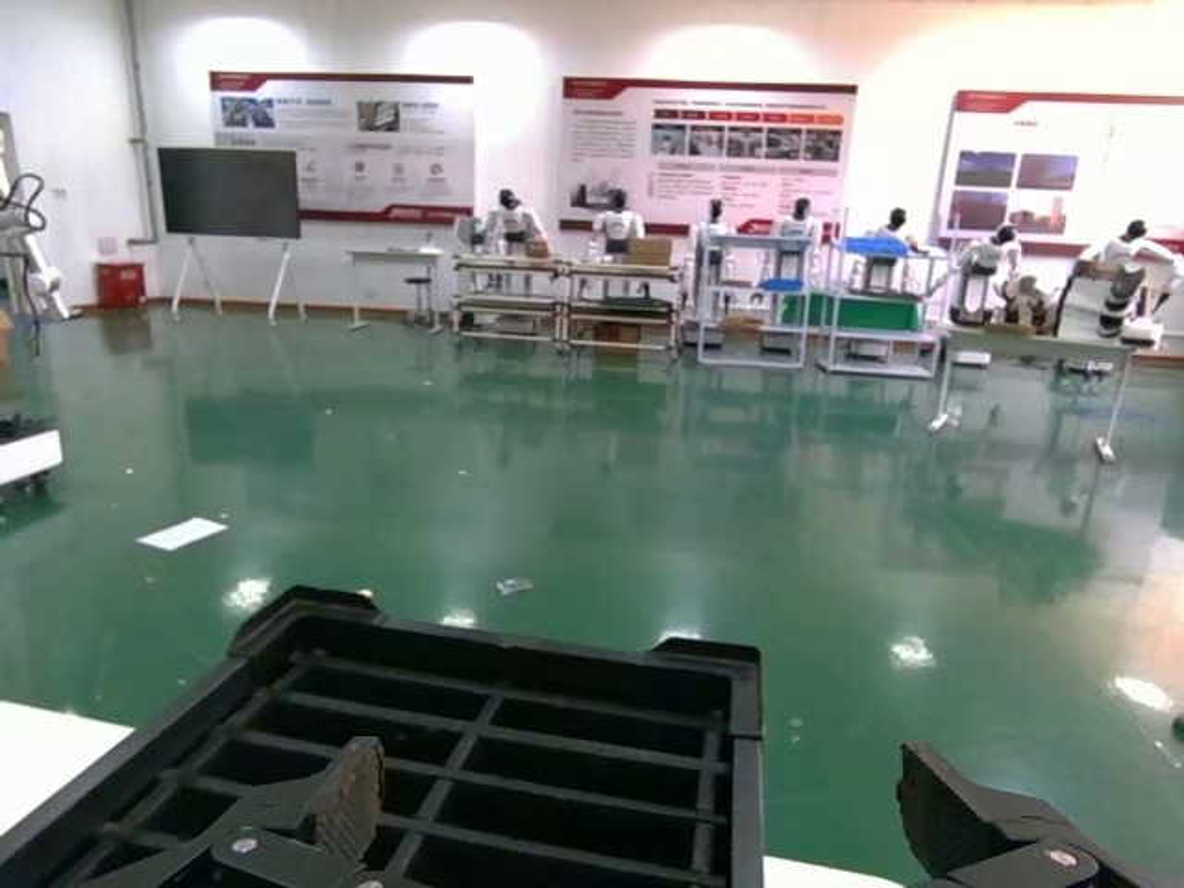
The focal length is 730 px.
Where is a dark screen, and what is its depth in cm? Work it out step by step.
Position in the image: (228, 193)
Edge pixels: (162, 191), (299, 195)
Size in the image = √((299 - 162)² + (195 - 191)²) = 137 px
Physical size ≈ 150.7 cm
Distance = focal length × physical size / size in the image = 730 × 150.7 / 137 = 803.0 cm
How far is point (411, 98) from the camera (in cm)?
746.9
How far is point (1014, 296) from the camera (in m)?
4.619
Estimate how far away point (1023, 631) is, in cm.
234.6
